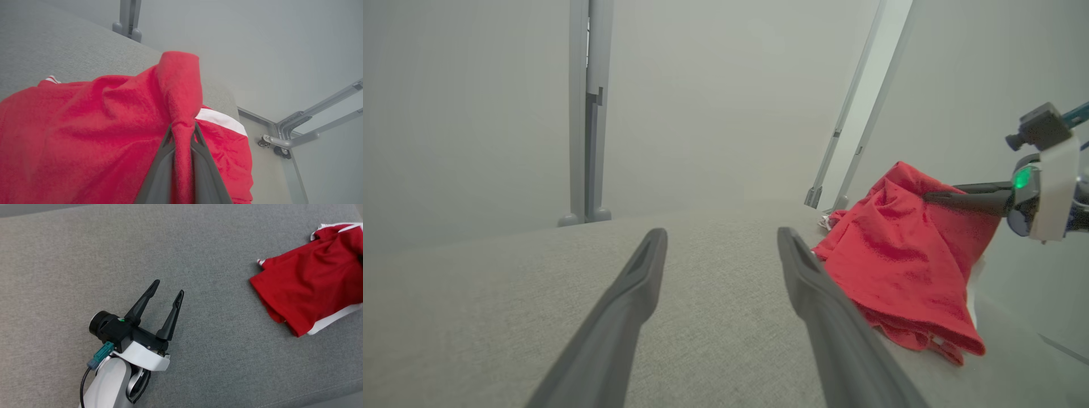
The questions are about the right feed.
distance from camera to the garment near (x=902, y=250) ... 28 centimetres
spatial distance the upright grey post near (x=591, y=113) to the garment near (x=902, y=250) ... 56 centimetres
distance from camera to pixel (x=518, y=98) ... 43 centimetres
distance between pixel (x=630, y=186) and pixel (x=826, y=107) ... 78 centimetres
pixel (x=604, y=229) depth ... 32 centimetres
farther target (pixel (x=765, y=287), the upright grey post near (x=591, y=113)) ... The upright grey post near (x=591, y=113)
